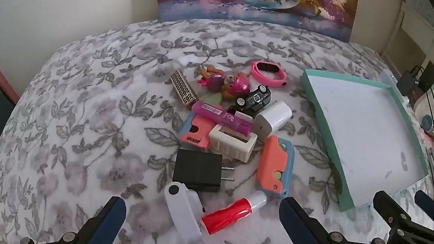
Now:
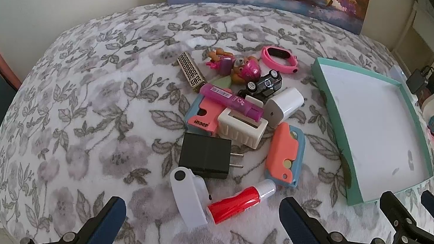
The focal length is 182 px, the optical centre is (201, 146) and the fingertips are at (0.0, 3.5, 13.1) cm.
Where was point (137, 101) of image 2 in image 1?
[132, 119]
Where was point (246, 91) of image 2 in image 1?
[236, 106]
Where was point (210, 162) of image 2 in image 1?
[202, 176]
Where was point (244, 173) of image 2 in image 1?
[236, 186]
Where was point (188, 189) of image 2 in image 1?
[182, 203]
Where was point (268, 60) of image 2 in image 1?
[258, 75]
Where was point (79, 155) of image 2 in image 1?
[77, 171]
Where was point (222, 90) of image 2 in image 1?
[213, 107]
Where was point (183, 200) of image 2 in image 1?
[178, 213]
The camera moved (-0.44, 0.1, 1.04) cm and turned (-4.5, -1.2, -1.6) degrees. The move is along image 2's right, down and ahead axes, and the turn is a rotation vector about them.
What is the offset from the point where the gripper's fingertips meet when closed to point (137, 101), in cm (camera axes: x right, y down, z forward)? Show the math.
Same point in image 1: (132, 119)
Lens distortion: small
Without the rotation = (132, 119) rotated by (4.5, 1.2, 1.6) degrees = (136, 103)
Shift in y = 103 - 101 = 2 px, too small to triangulate
Depth by eye ≈ 25.4 cm
Right of the camera ≈ -9.5 cm
Down from the camera ≈ -6.7 cm
Offset = (right, down, depth) - fingertips = (-9.5, -6.7, 25.4) - (0.0, 3.5, 13.1) = (-9.5, -10.2, 12.3) cm
Would the fingertips close on that exact spot? no
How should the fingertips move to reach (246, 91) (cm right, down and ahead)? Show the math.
Same point in image 1: (236, 106)
Lens distortion: small
Without the rotation = (236, 106) rotated by (4.5, 1.2, 1.6) degrees = (242, 92)
Shift in x = 242 - 246 = -4 px, too small to triangulate
Depth by eye ≈ 20.9 cm
Right of the camera ≈ 5.5 cm
Down from the camera ≈ -6.7 cm
Offset = (right, down, depth) - fingertips = (5.5, -6.7, 20.9) - (0.0, 3.5, 13.1) = (5.5, -10.2, 7.8) cm
Would the fingertips close on that exact spot? no
